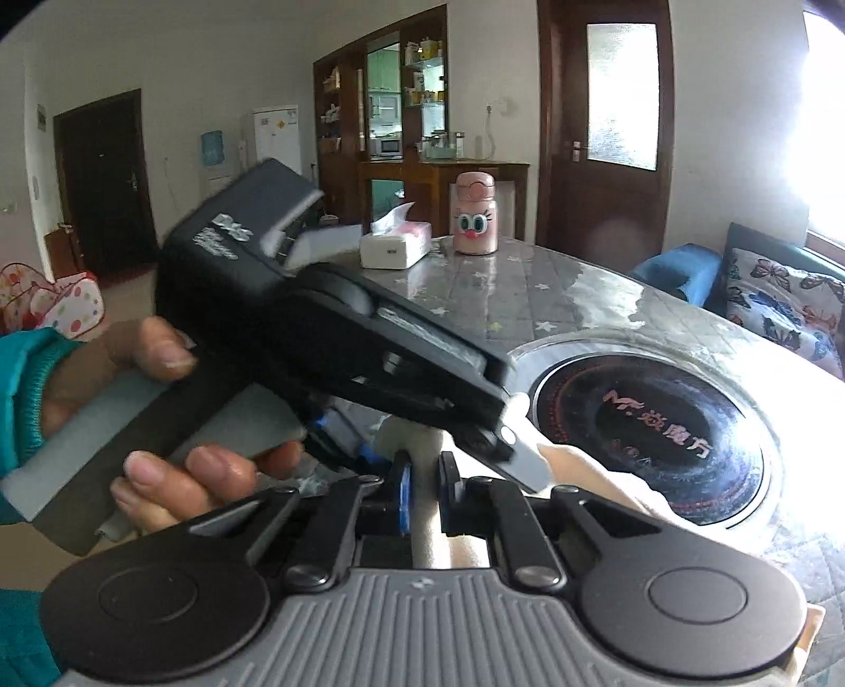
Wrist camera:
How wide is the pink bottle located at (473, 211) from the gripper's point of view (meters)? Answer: Looks like 0.084m.
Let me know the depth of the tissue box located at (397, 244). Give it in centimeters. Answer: Approximately 61.3cm.
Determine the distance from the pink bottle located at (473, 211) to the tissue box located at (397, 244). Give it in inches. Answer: 6.6in
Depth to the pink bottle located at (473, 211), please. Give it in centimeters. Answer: I'd say 66.7cm.
